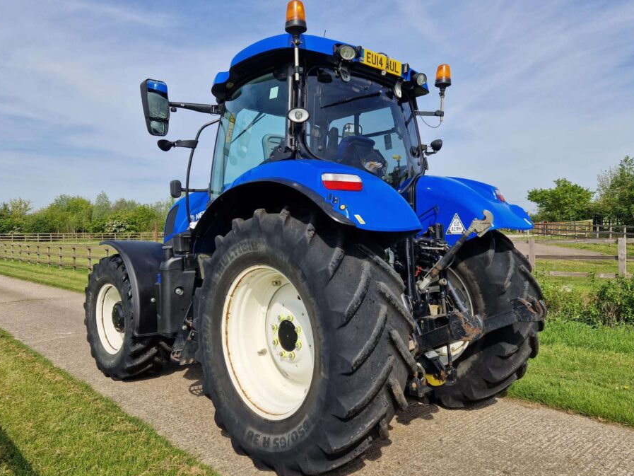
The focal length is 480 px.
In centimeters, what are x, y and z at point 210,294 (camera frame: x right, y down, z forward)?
(-67, 36, 301)

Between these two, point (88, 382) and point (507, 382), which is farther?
point (88, 382)

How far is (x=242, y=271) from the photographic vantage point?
288 cm

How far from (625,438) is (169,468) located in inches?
113

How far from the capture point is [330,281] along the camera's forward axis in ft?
7.75

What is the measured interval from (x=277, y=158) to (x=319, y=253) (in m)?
1.06

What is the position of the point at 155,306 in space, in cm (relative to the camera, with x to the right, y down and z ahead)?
(-140, 60, 416)

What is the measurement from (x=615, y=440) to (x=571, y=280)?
30.1 feet

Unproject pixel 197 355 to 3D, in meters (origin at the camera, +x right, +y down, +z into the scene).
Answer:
(-0.78, 0.76, 3.11)

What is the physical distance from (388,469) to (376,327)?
100 centimetres

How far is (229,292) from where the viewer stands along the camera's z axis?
2.96 meters

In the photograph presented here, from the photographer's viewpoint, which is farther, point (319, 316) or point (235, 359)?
point (235, 359)

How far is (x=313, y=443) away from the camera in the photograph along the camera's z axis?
2349 millimetres

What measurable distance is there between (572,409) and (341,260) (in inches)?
97.6

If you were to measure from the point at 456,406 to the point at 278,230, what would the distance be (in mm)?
2039

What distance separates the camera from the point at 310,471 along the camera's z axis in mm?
2370

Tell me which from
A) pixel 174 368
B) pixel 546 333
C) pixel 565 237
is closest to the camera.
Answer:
pixel 174 368

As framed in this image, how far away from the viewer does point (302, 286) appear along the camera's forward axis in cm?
248

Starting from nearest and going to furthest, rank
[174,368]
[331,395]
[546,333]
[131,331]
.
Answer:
[331,395] < [131,331] < [174,368] < [546,333]

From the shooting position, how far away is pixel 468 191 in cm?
342

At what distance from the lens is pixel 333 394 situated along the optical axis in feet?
7.55

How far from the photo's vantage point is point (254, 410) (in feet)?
9.15
